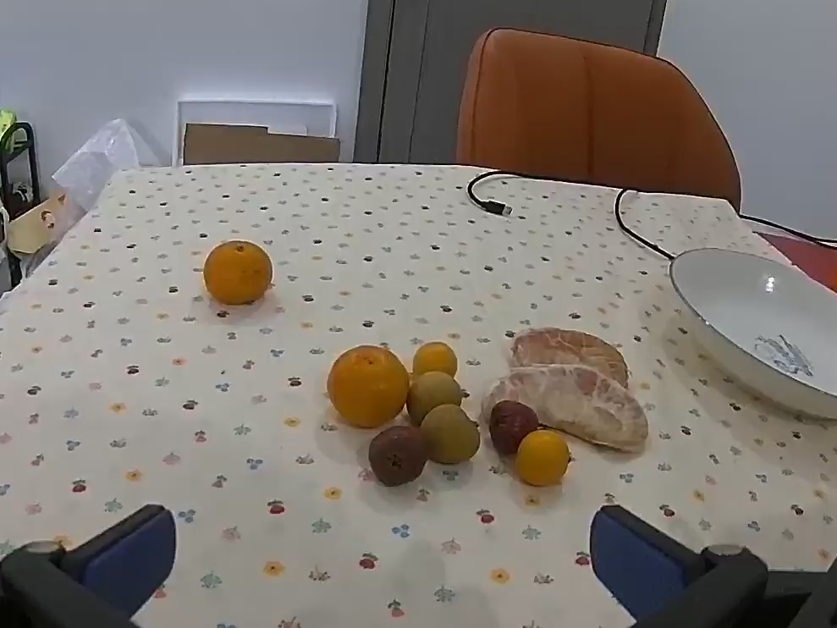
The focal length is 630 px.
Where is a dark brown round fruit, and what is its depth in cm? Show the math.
Location: (399, 451)
Edges: (369, 464), (426, 445)
Apparent size = √((426 - 369)² + (464 - 445)²) = 60 px
Actual size ≈ 2.6 cm
Distance = focal length × actual size / apparent size = 630 × 2.6 / 60 = 27.3 cm
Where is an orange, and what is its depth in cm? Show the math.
Location: (366, 382)
Edges: (332, 403), (404, 368)
Apparent size = √((404 - 332)² + (403 - 368)²) = 80 px
Actual size ≈ 3.7 cm
Distance = focal length × actual size / apparent size = 630 × 3.7 / 80 = 29.1 cm
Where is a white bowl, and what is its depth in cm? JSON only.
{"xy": [771, 325], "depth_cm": 43.4}
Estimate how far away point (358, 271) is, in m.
0.435
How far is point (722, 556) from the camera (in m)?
0.087
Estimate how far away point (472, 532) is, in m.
0.256
